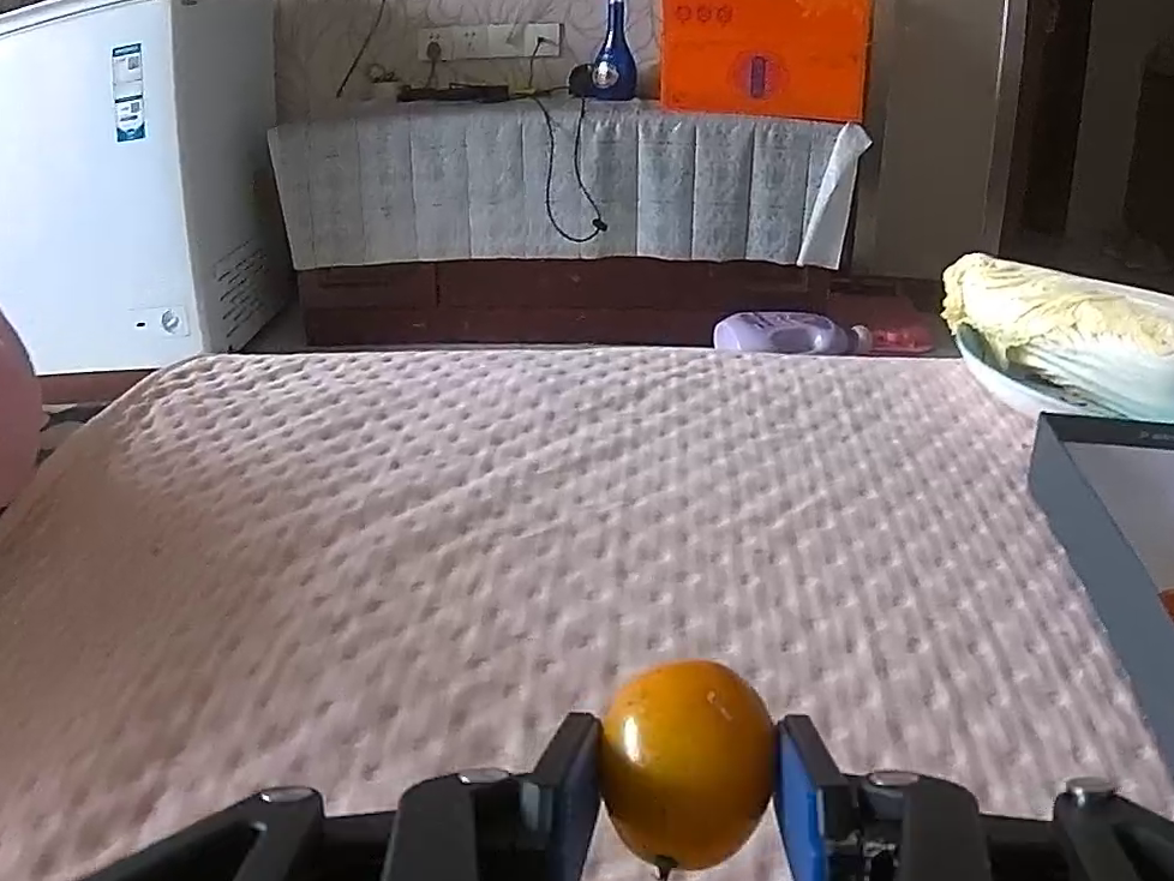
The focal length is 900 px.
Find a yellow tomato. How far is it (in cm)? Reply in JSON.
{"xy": [688, 751], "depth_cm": 13.6}
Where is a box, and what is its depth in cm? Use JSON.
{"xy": [1148, 508], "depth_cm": 43.3}
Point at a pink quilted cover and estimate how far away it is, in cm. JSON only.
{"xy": [354, 579], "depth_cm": 36.3}
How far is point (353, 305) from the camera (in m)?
1.83
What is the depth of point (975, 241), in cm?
217.6
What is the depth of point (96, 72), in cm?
127.6
